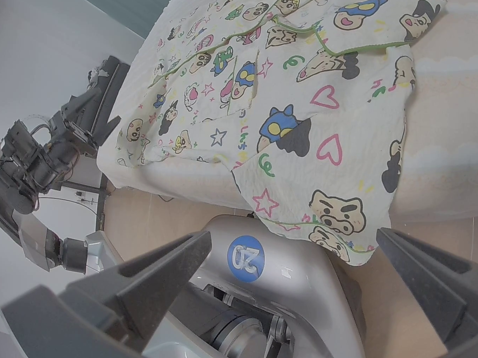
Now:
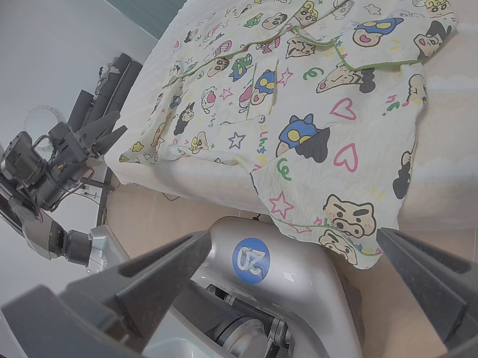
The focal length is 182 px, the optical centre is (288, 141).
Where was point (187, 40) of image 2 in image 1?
[170, 38]
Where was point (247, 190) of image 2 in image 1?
[232, 188]
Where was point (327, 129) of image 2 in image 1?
[308, 120]
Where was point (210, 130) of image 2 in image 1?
[193, 128]
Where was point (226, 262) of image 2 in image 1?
[221, 261]
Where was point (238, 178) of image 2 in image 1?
[222, 176]
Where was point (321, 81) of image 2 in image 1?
[302, 69]
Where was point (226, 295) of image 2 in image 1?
[224, 294]
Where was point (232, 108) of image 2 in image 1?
[214, 104]
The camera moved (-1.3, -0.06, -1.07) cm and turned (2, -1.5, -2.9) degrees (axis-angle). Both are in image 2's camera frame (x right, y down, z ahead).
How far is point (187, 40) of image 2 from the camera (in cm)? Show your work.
Same point in image 1: (170, 38)
Lens distortion: too large to triangulate
Depth ≈ 43.7 cm
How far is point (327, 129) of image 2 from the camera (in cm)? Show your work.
Same point in image 1: (308, 120)
Lens distortion: small
Without the rotation = (308, 120) rotated by (-2, 1.5, 2.9) degrees = (314, 128)
Disparity in x = 314 - 327 = -13 px
Pixels from centre = 314 - 288 = 26 px
Depth = (focal length × move right - pixels from centre × move ahead) / disparity = (182 × (-1.3) - 26 × (-1.07)) / (-13) = (-236.6 - (-27.82)) / (-13) = -208.78 / (-13) = 16.1 cm
